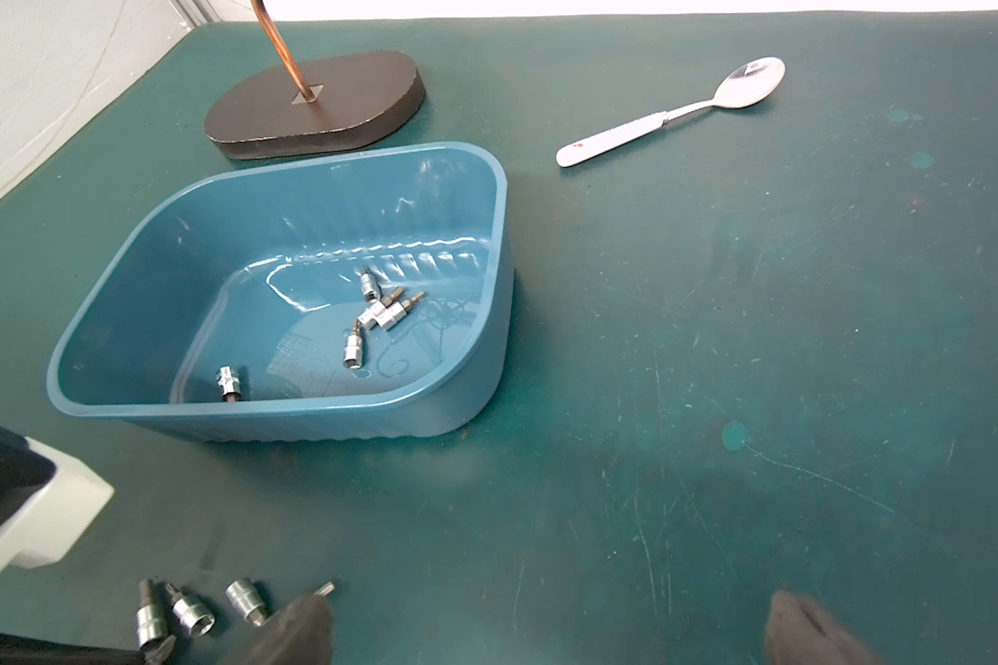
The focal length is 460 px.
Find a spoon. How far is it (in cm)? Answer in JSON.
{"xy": [756, 79], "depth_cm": 36.2}
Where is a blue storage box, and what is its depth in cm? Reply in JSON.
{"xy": [230, 283], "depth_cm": 34.3}
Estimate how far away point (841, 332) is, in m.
0.25
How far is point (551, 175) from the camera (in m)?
0.36
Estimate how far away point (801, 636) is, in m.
0.08
